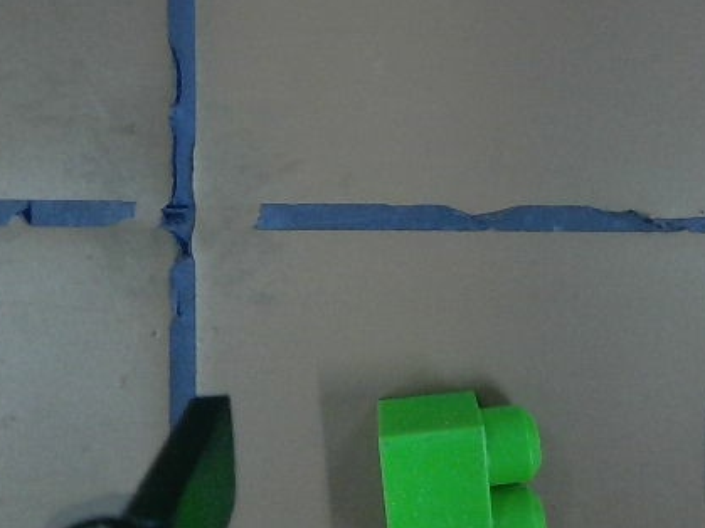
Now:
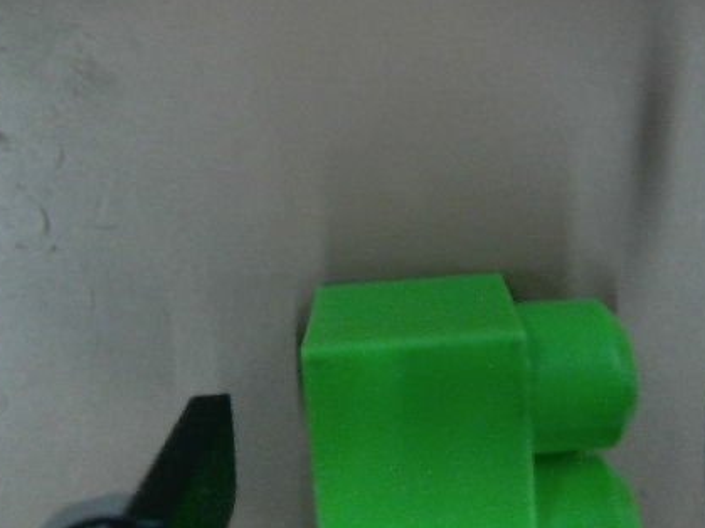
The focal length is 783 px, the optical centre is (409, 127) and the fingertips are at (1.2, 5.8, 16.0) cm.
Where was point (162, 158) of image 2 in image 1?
[297, 337]
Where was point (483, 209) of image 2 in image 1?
[463, 356]
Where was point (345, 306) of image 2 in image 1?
[394, 413]
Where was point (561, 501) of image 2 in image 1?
[506, 510]
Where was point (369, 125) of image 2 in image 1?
[404, 316]
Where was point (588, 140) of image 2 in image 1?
[516, 321]
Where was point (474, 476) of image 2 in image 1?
[461, 498]
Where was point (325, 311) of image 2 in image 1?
[384, 416]
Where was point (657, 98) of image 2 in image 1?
[549, 299]
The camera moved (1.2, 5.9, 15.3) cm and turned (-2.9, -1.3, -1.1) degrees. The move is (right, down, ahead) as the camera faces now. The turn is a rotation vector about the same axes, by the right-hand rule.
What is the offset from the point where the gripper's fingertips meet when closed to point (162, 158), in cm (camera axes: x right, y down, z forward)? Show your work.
Match in image 1: (297, 337)
Lens distortion: small
With the camera's turn undone = (297, 337) rotated by (2.9, 1.3, 1.1) degrees = (313, 293)
Disparity in x = 313 - 162 = 151 px
Pixels from centre = 313 - 409 = -96 px
Depth = (focal length * move right - pixels from centre * move ahead) / disparity = (783 * 1.2 - (-96) * 15.3) / 151 = (939.6 - (-1468.8)) / 151 = 2408.4 / 151 = 15.9 cm
Right of the camera = (x - centre x) * depth / focal length = (162 - 409) * 15.9 / 783 = -5.0 cm
Down from the camera = (y - centre y) * depth / focal length = (158 - 127) * 15.9 / 783 = 0.6 cm
From the fingertips = (right, down, depth) - fingertips = (-5.0, 0.6, 15.9) - (1.2, 5.8, 16.0) = (-6.2, -5.2, -0.1) cm
Between the fingers? no
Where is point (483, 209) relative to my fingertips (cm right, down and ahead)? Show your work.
Match in image 1: (463, 356)
Lens distortion: small
With the camera's turn undone = (463, 356) rotated by (2.9, 1.3, 1.1) degrees = (476, 315)
Disparity in y = 315 - 209 = 106 px
Pixels from centre = 315 - 127 = 188 px
Depth = (focal length * move down - pixels from centre * move ahead) / disparity = (783 * 5.9 - 188 * 15.3) / 106 = (4619.7 - 2876.4) / 106 = 1743.3 / 106 = 16.4 cm
Right of the camera = (x - centre x) * depth / focal length = (483 - 409) * 16.4 / 783 = 1.5 cm
Down from the camera = (y - centre y) * depth / focal length = (209 - 127) * 16.4 / 783 = 1.7 cm
From the fingertips = (right, down, depth) - fingertips = (1.5, 1.7, 16.4) - (1.2, 5.8, 16.0) = (0.3, -4.1, 0.4) cm
Between the fingers? no
